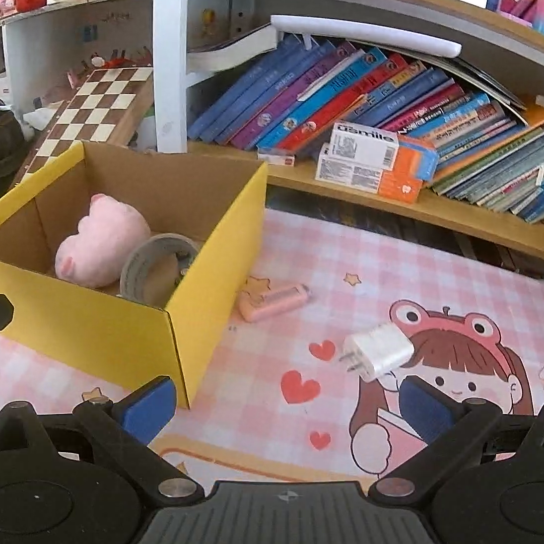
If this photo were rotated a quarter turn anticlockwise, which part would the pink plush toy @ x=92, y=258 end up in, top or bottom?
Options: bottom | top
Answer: bottom
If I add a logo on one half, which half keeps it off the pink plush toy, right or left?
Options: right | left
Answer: right
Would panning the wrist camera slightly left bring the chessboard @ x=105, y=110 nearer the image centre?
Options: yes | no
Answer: yes
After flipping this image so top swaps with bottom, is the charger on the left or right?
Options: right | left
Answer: right
